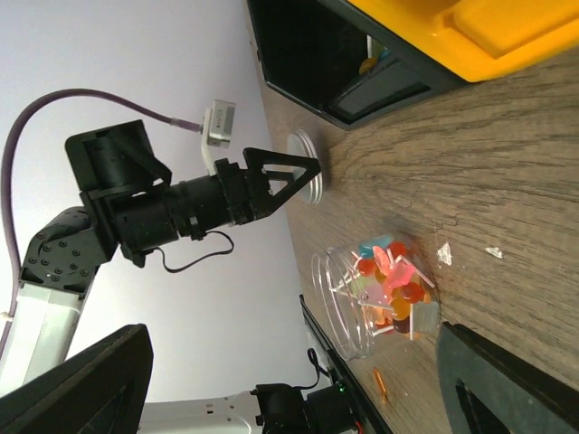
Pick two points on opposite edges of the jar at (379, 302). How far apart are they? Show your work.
Real size ≈ 7.6 cm
Opposite edges: (360, 242), (393, 343)
Size in pixels = √((393 − 360)² + (343 − 242)²) = 106 px
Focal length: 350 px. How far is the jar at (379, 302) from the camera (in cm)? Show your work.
Depth = focal length × real size / size in pixels = 350 × 7.6 / 106 = 25.1 cm
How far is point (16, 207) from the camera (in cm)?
64.6
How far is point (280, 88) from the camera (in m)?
0.218
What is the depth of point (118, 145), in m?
0.314
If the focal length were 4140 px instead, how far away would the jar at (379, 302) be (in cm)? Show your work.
Depth = focal length × real size / size in pixels = 4140 × 7.6 / 106 = 296.8 cm
